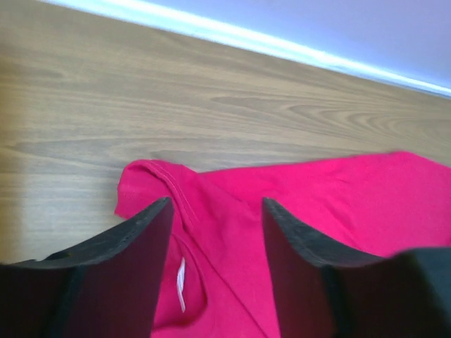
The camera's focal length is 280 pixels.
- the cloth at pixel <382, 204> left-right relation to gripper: Right
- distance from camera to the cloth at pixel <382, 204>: 0.38m
